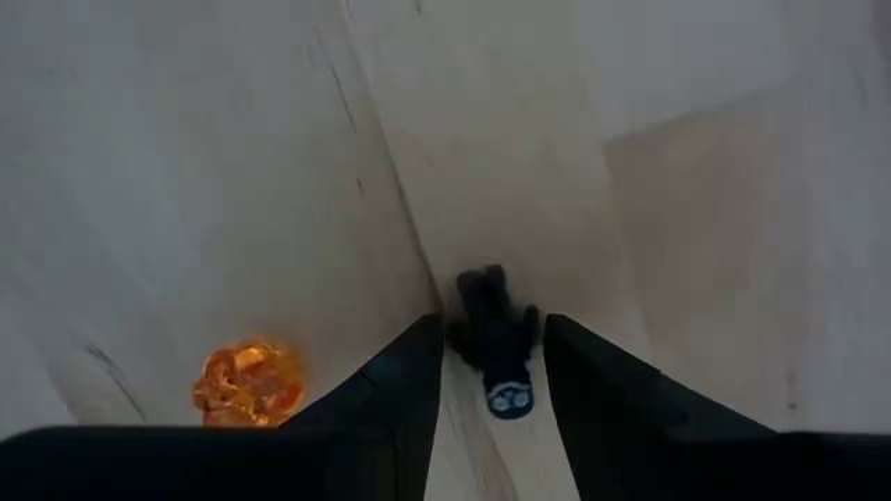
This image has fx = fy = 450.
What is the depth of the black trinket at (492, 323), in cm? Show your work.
Actual size ~ 3.2 cm
Opposite edges: (487, 408), (497, 264)
Size in the image = sqrt((497 - 487)**2 + (408 - 264)**2) = 144 px
Depth = focal length * actual size / size in the image = 450 * 3.2 / 144 = 10.0 cm
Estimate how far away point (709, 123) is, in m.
0.097
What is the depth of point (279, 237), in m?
0.095
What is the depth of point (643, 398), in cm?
6.4
